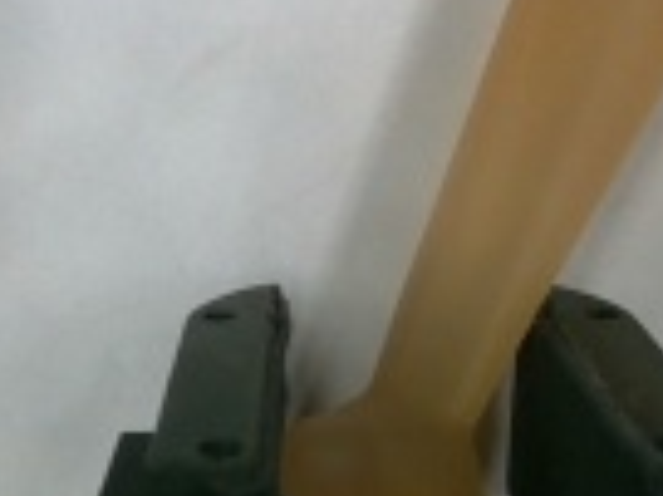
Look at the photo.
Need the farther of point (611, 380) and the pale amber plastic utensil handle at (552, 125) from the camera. The pale amber plastic utensil handle at (552, 125)
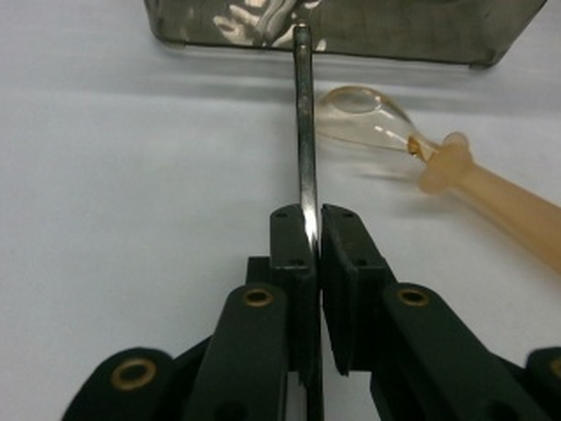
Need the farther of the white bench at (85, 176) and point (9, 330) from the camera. The white bench at (85, 176)
